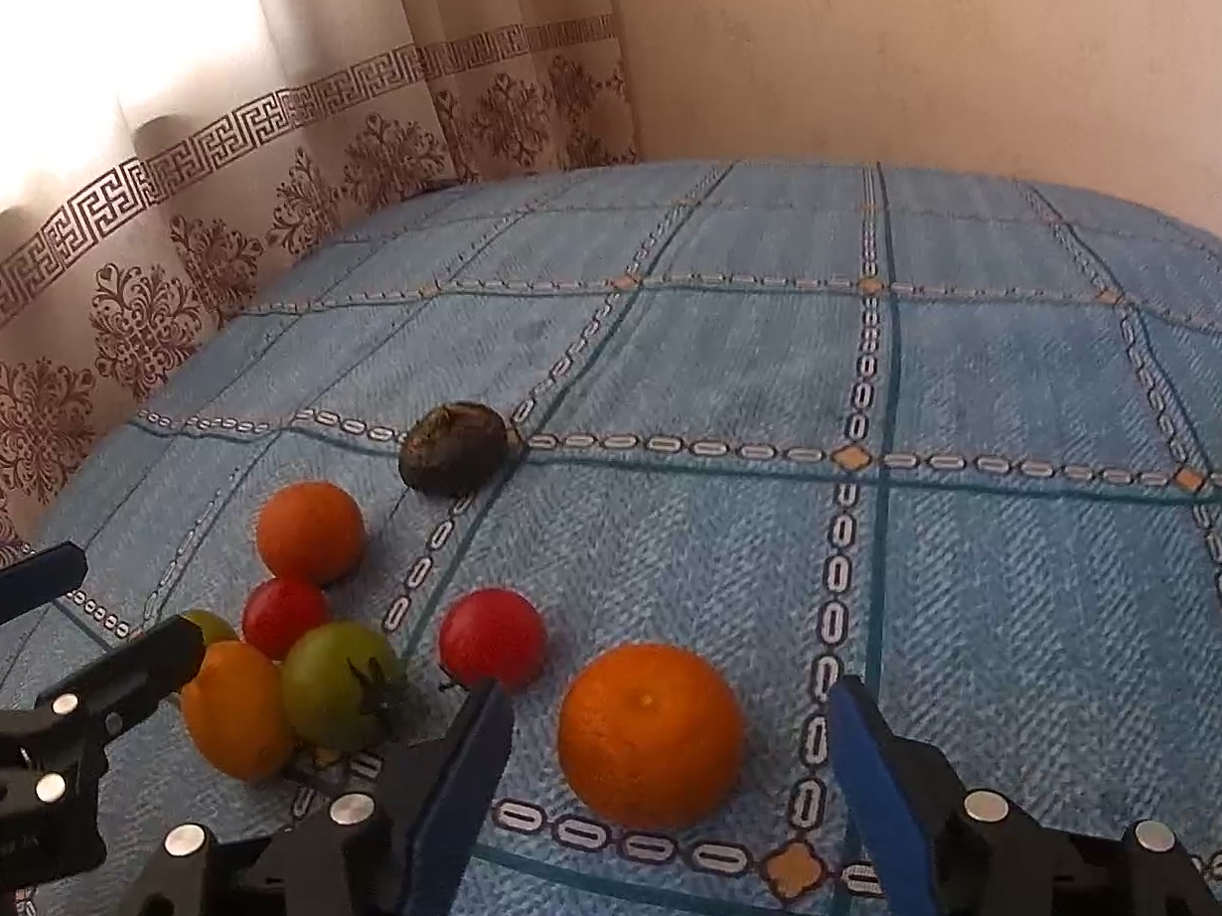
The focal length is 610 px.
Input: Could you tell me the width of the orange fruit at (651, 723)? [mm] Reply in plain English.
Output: From the image, the width of the orange fruit at (651, 723) is estimated at 37 millimetres.
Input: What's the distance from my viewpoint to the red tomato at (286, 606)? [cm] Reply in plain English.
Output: The distance from the camera to the red tomato at (286, 606) is 15.8 centimetres.
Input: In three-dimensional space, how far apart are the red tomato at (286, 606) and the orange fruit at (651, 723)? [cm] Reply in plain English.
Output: The red tomato at (286, 606) and the orange fruit at (651, 723) sit about 12.1 centimetres from each other.
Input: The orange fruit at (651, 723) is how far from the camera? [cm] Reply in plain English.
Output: The camera is separated from the orange fruit at (651, 723) by 11.1 centimetres.
